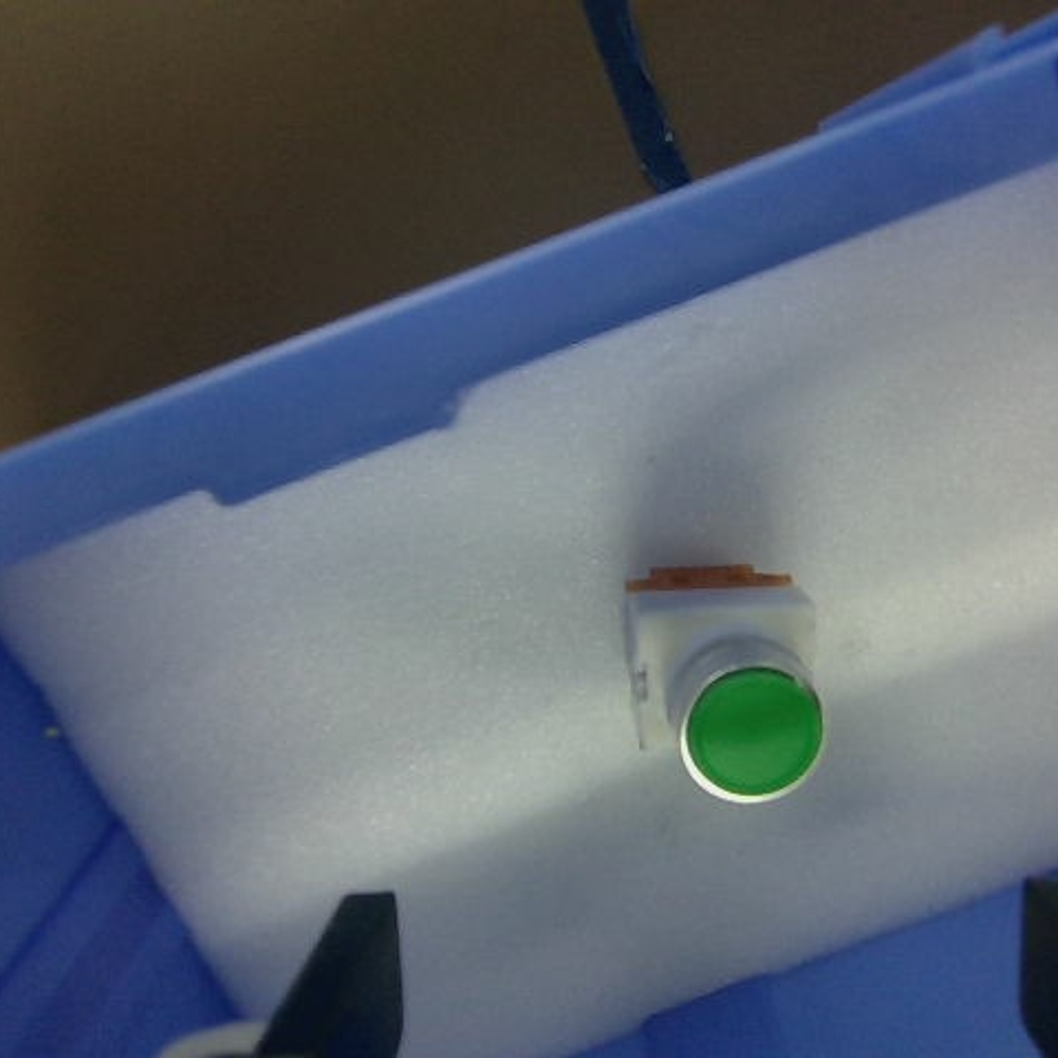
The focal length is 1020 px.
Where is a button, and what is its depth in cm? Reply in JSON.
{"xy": [750, 728], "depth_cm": 20.5}
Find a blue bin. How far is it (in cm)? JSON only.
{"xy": [468, 353], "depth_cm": 11.5}
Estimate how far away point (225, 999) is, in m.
0.278
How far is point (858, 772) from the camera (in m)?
0.277
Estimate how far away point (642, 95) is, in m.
0.231
